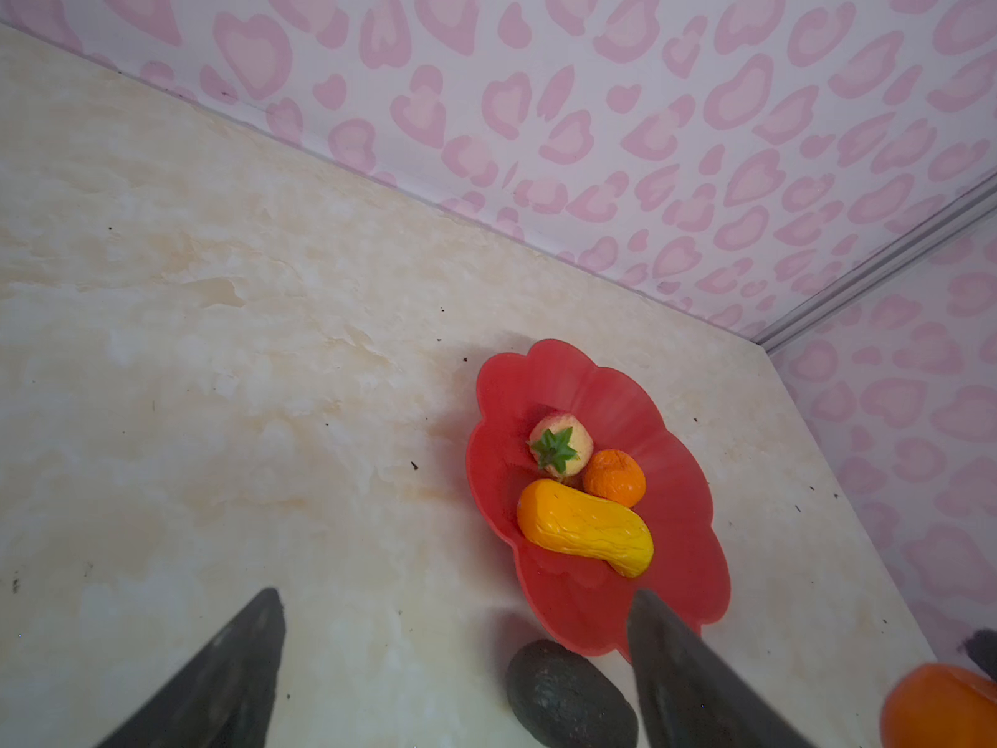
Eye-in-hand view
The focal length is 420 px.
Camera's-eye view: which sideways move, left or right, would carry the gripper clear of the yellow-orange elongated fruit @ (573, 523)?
Left.
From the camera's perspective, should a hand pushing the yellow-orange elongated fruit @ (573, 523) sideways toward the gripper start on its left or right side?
Right.
